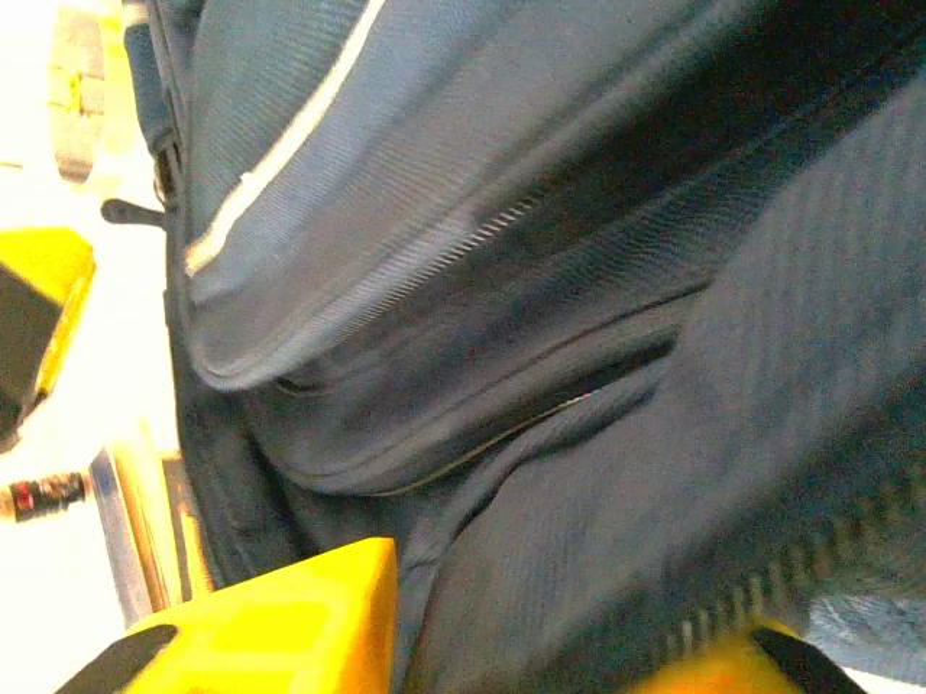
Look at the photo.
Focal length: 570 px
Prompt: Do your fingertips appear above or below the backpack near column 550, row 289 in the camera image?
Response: In the camera image, the fingertips are below the backpack near column 550, row 289.

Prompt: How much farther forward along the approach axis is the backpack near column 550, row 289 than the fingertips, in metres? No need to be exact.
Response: That'd be 0.04 m.

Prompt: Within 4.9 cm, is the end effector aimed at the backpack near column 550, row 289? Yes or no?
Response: yes

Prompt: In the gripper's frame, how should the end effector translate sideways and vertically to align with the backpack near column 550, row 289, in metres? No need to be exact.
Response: It's 0.02 m right and 0.04 m up in the gripper's frame.

